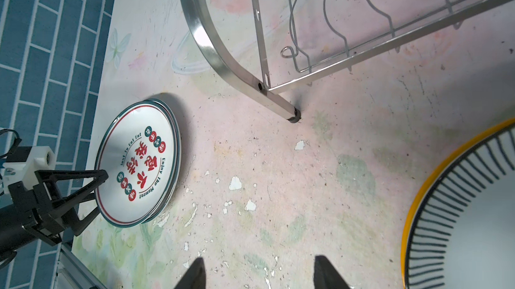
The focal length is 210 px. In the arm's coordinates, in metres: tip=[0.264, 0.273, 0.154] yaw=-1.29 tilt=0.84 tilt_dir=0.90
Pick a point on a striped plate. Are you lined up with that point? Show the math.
Striped plate: pixel (471, 226)
Where the gripper would land if lowered vertically: (333, 222)
Error right in the picture ≈ 0.096 m
Error up in the picture ≈ 0.009 m
Picture right, in the arm's axes = (cos(yaw), sin(yaw)) = (cos(-1.29), sin(-1.29)) = (0.277, -0.961)
Picture up, in the arm's axes = (-sin(yaw), cos(yaw)) = (0.961, 0.277)
Move = error right × picture right + error up × picture up = 0.096 × (0.277, -0.961) + 0.009 × (0.961, 0.277) = (0.035, -0.090) m
Goal = tip + move = (0.264, 0.273) + (0.035, -0.090) = (0.299, 0.183) m
Distance to move = √(0.035² + (-0.090)²) = 0.097 m
Lined up (within 0.02 m)? 0.097 ≥ 0.02, so no
